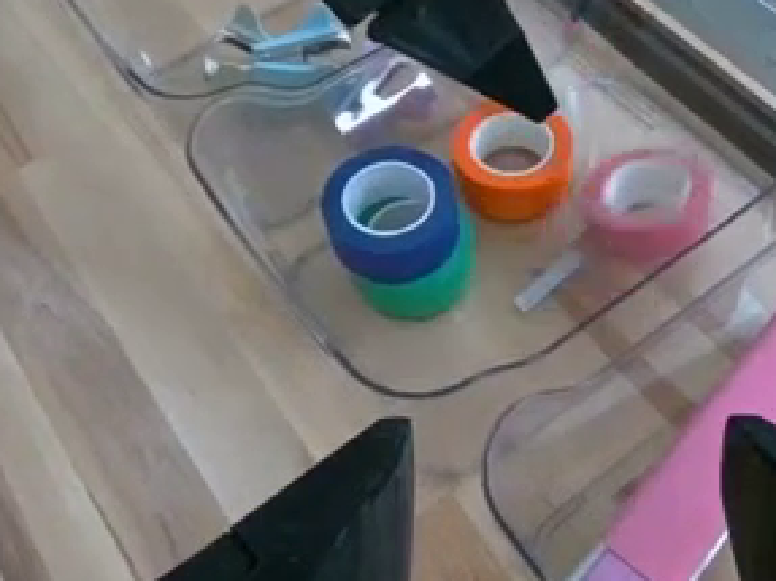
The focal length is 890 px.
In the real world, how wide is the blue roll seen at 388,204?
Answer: The physical width of the blue roll seen at 388,204 comes out to 6.1 centimeters.
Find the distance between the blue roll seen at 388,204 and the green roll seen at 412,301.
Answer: Between the blue roll seen at 388,204 and the green roll seen at 412,301, the distance is 4.6 centimeters.
